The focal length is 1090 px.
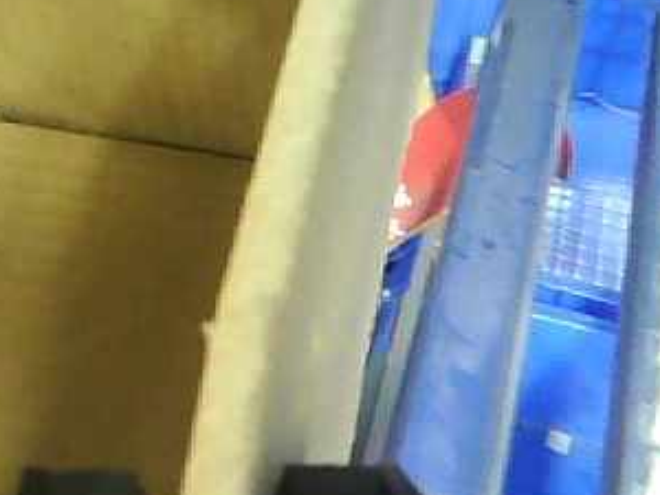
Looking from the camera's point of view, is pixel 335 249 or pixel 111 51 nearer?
pixel 335 249

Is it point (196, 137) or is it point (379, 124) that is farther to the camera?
point (196, 137)

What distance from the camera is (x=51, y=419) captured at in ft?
0.961

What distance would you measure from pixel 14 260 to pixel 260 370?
0.243 metres

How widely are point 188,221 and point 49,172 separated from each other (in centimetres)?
4.8

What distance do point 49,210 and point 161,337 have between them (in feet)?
0.188

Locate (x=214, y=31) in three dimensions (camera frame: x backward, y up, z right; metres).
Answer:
(-0.280, 0.056, -0.030)

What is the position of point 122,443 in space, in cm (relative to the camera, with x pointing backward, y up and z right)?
(-28.8, -5.3, -5.6)

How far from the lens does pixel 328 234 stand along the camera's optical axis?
125 mm

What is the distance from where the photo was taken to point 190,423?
0.291 metres

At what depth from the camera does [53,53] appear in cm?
30.3

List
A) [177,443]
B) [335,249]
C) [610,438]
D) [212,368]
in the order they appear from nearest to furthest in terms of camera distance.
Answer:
[212,368] < [335,249] < [177,443] < [610,438]

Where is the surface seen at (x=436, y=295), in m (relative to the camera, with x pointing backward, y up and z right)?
(-0.427, -0.019, 0.041)

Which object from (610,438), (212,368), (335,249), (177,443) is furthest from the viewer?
(610,438)

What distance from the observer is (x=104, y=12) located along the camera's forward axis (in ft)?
0.924

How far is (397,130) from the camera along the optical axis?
197 mm

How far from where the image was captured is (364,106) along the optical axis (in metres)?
0.138

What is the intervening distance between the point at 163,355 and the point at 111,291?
27 mm

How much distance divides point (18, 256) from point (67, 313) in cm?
2.6

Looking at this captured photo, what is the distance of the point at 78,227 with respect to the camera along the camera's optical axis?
325 mm

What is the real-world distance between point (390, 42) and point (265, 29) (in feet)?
0.407

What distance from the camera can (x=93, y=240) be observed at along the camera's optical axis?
0.323 m

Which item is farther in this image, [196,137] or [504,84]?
[504,84]
